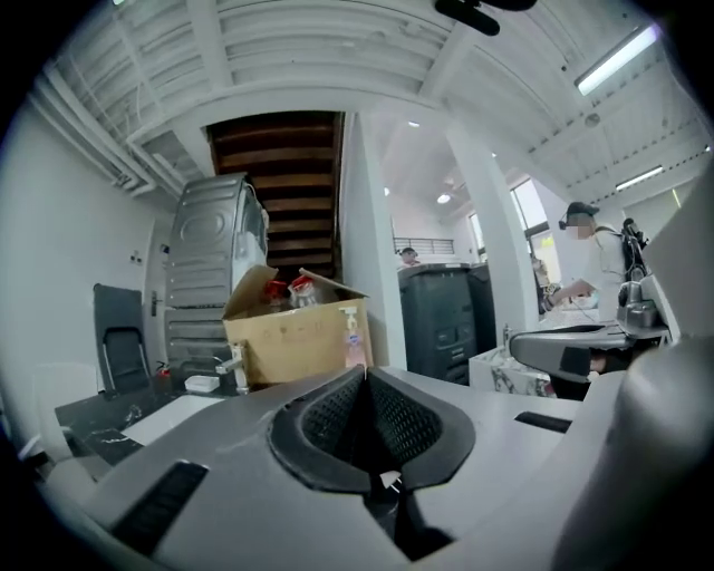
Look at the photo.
I'd like the distance from the camera to the soap bottle located at (355,336). Report lengths in centimeters. 52.4
I'd like the distance from the camera to pixel (220,278). Report lengths in centimeters. 73.0
I'd like the distance from the camera to the open cardboard box located at (292,336). Report lengths in centimeters. 53.2
I'd like the distance from the camera to pixel (457,195). Report lengths in centimeters. 372.2
I'd like the distance from the camera to pixel (238,209). Report lengths in centimeters. 81.2
I'd like the distance from the camera to pixel (320,364). Report lengths in centimeters. 55.2
